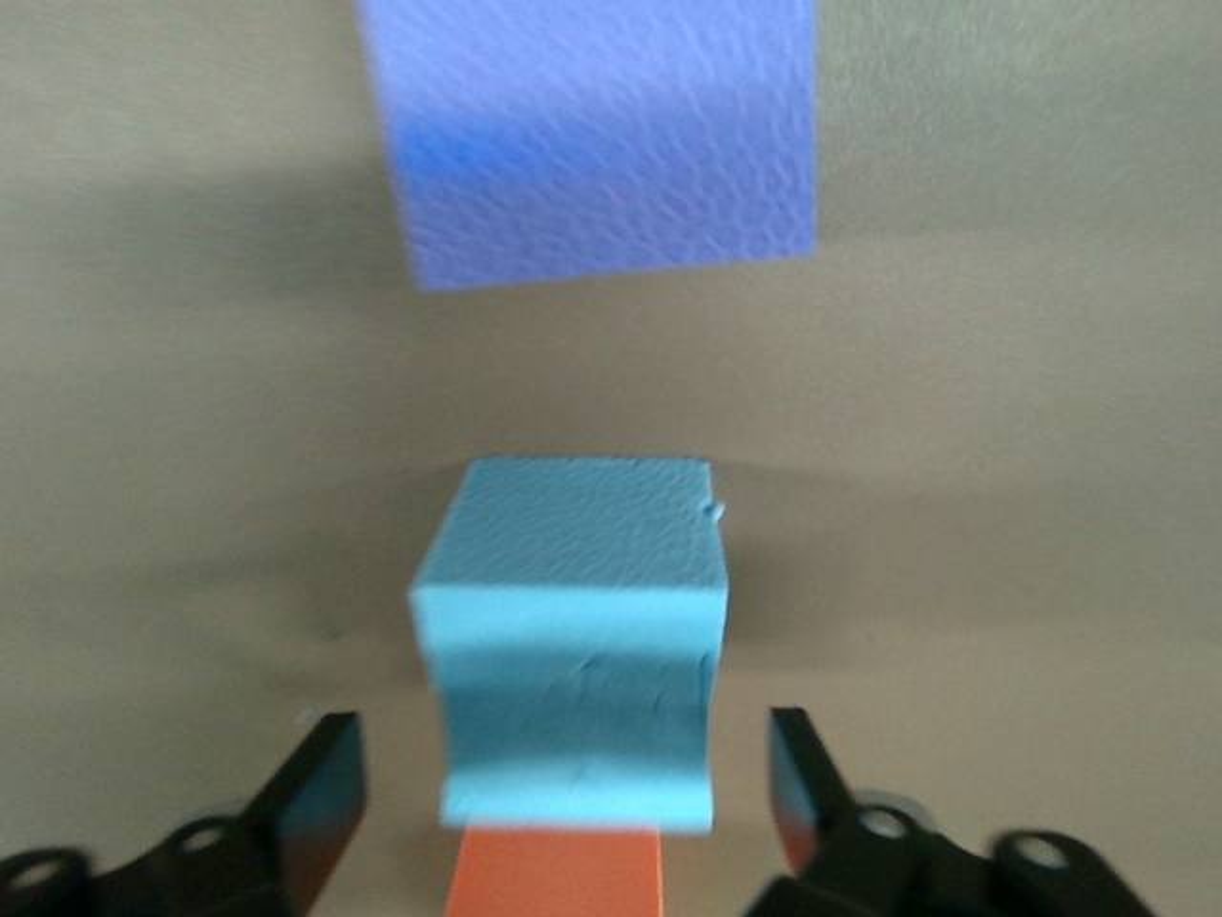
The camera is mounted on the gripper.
**What's the depth to the orange block at (552, 875) (centimetres)?**
22.7 centimetres

**From where this photo was taken, how far away is the purple block at (600, 132) (centimetres)?**
15.5 centimetres

**Could you tell me the width of the blue block at (573, 633) (centimetres)?**
6.0 centimetres

**Depth of the blue block at (573, 633) from the viewer (centimetres)?**
14.6 centimetres

